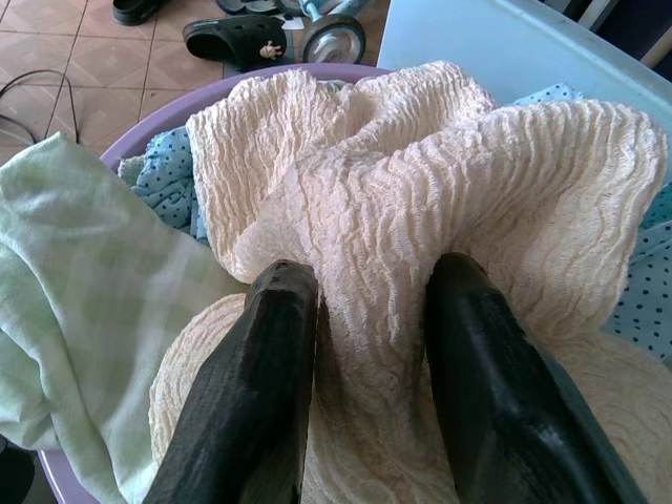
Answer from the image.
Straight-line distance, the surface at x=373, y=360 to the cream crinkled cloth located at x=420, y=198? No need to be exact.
The cream crinkled cloth located at x=420, y=198 lies at a distance from the surface at x=373, y=360 of about 3 cm.

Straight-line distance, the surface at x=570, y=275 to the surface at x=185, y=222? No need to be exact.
The surface at x=185, y=222 lies at a distance from the surface at x=570, y=275 of about 15 cm.

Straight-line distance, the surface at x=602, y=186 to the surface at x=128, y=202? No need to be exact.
The surface at x=128, y=202 lies at a distance from the surface at x=602, y=186 of about 17 cm.

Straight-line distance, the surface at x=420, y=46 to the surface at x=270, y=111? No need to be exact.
The surface at x=270, y=111 lies at a distance from the surface at x=420, y=46 of about 19 cm.

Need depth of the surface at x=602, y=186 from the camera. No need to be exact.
The surface at x=602, y=186 has a depth from the camera of 10 cm.

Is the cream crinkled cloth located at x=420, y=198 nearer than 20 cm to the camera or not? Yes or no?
Yes

